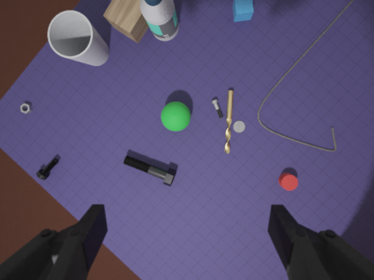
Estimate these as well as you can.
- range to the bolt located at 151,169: 470 millimeters
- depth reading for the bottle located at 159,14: 380 millimeters
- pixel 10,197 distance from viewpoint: 1366 millimeters
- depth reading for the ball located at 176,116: 429 millimeters
